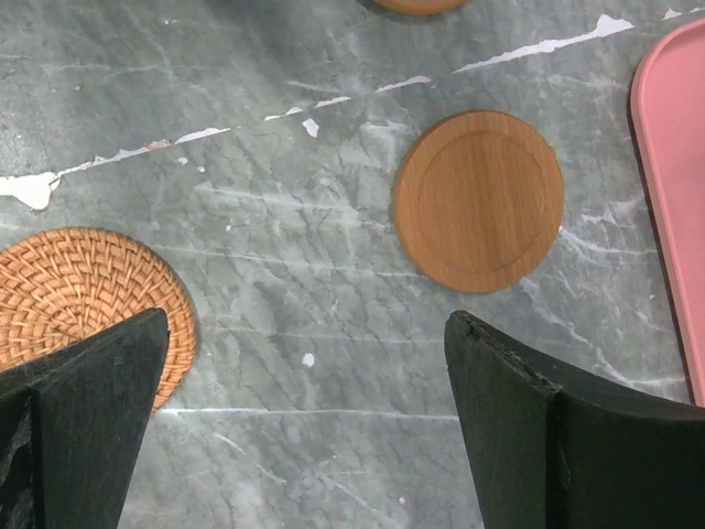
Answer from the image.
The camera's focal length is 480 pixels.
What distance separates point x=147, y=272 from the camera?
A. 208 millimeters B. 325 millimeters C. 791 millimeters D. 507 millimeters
A
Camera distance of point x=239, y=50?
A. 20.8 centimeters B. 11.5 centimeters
A
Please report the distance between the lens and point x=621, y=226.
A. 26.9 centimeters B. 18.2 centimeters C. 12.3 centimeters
A
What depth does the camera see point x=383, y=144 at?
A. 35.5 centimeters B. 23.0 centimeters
B
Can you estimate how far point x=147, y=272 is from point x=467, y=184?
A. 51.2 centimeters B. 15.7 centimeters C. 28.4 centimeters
B
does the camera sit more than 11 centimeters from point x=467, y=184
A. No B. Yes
B
